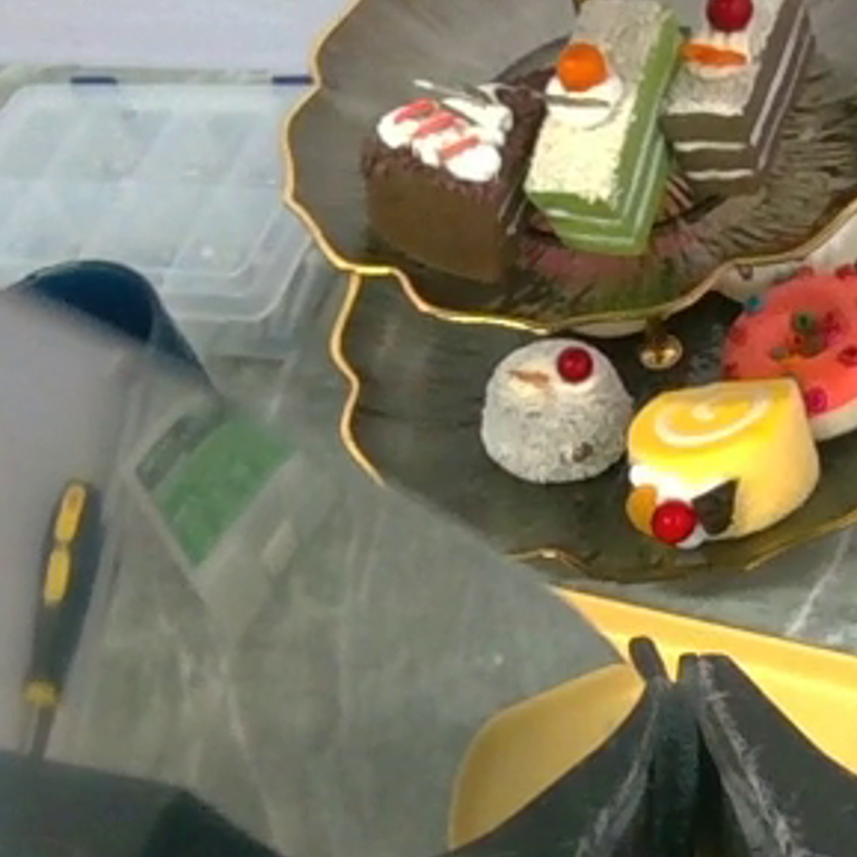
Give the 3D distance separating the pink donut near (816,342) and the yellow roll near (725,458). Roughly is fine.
7 centimetres.
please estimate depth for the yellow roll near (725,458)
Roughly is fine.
41 centimetres.
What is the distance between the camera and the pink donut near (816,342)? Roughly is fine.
45 centimetres.
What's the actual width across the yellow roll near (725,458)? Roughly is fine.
6 centimetres.
